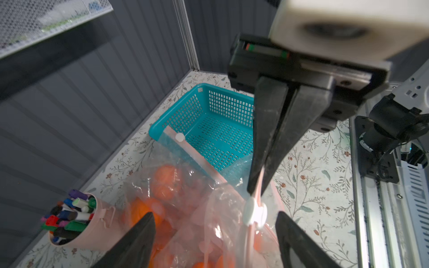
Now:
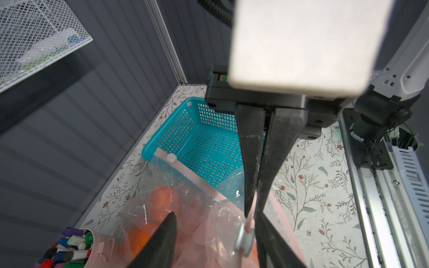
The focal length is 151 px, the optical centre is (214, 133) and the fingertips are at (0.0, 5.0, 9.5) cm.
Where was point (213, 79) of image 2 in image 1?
[238, 47]
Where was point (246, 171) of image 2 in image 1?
[256, 146]
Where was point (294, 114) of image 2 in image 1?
[318, 93]
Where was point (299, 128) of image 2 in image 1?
[321, 109]
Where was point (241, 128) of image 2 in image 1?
[259, 101]
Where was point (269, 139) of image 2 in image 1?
[287, 116]
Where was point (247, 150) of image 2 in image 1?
[262, 124]
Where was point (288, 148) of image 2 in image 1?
[305, 129]
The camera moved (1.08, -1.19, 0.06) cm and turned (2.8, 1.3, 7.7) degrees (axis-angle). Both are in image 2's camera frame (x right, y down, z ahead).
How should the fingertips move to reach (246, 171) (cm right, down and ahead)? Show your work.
In image 1: (256, 146)
Lens distortion: small, but non-square pixels can throw off triangulation
Estimated depth ≈ 11.0 cm
Right of the camera ≈ 2.3 cm
Down from the camera ≈ 2.6 cm
Offset = (right, down, depth) - fingertips = (2.3, 2.6, 11.0) - (0.0, 5.0, 9.5) = (2.3, -2.4, 1.5) cm
Would the fingertips close on that exact spot? no
